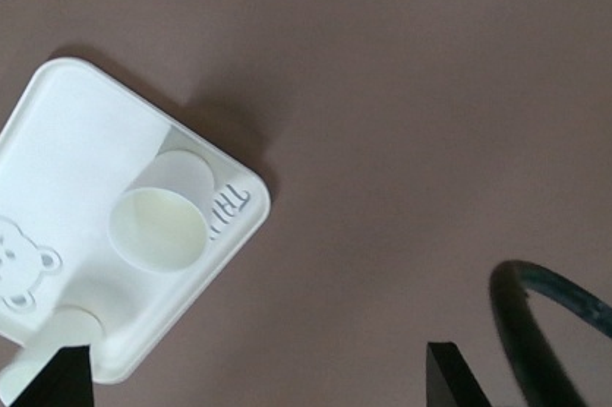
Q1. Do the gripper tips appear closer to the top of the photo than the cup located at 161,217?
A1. no

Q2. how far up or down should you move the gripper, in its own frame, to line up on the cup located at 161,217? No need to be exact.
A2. down: 1 in

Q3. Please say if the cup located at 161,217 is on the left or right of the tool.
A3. left

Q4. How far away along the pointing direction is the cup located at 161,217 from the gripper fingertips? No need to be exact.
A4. ~10 in

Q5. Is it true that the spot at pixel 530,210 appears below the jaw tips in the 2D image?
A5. no

